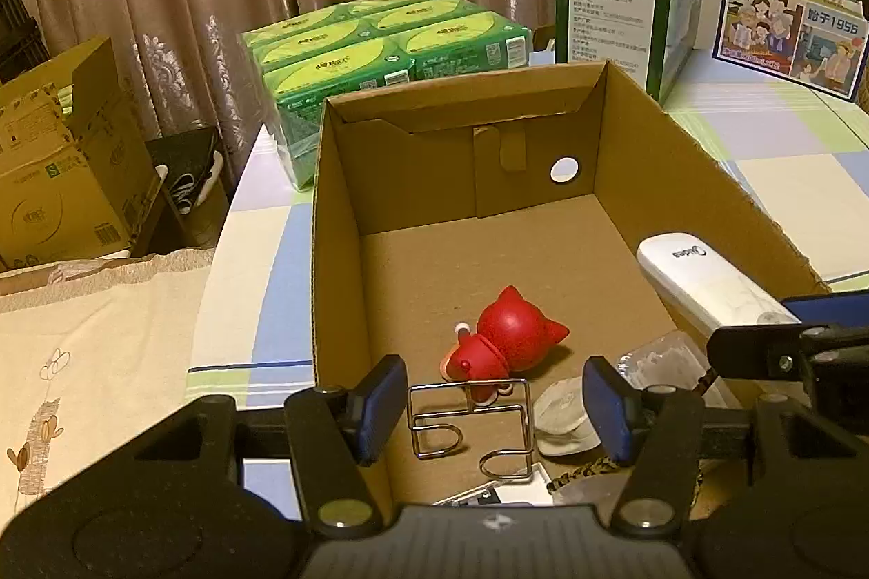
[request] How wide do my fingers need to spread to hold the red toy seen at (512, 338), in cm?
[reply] ~4 centimeters
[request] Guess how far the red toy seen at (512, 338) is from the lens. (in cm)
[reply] ~29 centimeters
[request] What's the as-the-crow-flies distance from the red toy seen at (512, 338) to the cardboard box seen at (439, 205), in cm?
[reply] ~15 centimeters
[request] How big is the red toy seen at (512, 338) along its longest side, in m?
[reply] ~0.06 meters
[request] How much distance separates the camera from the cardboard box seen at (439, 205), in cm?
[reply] ~41 centimeters
